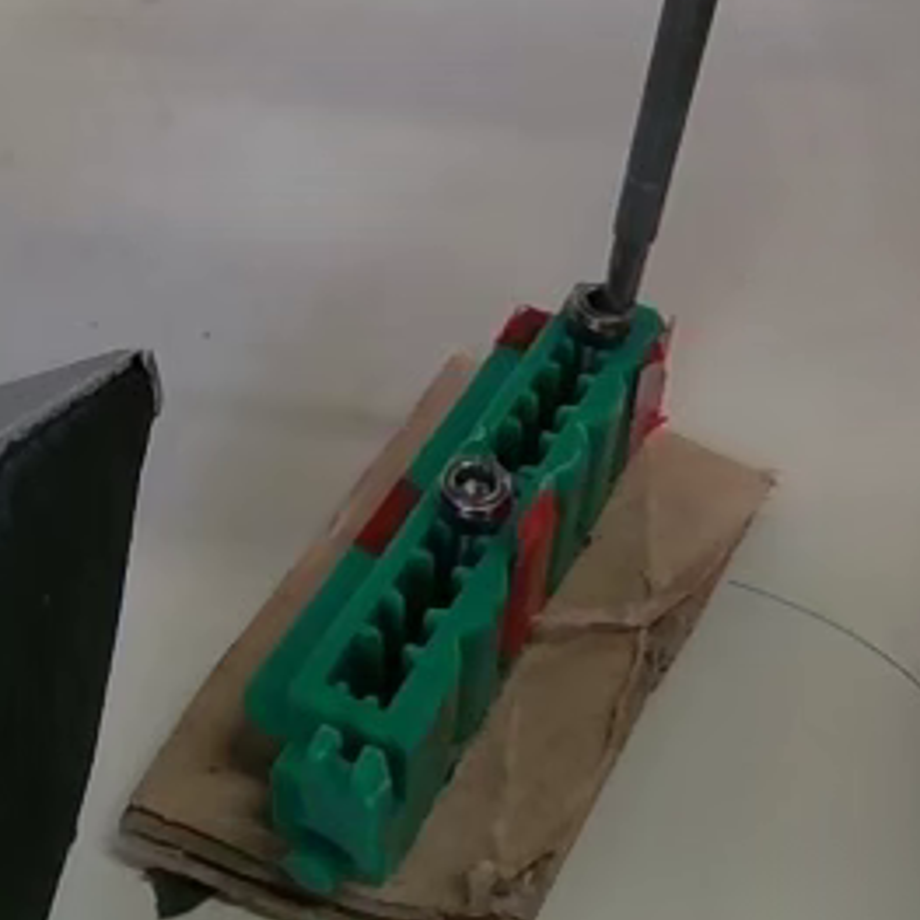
(1) How far off is the green screw block from whoever took this picture? Round it. Spell it out.
Solution: nine centimetres
